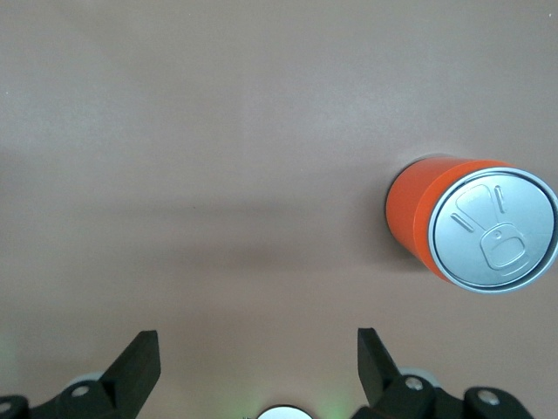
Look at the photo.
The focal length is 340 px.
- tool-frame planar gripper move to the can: 259 mm right; 18 mm up
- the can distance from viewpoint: 420 mm
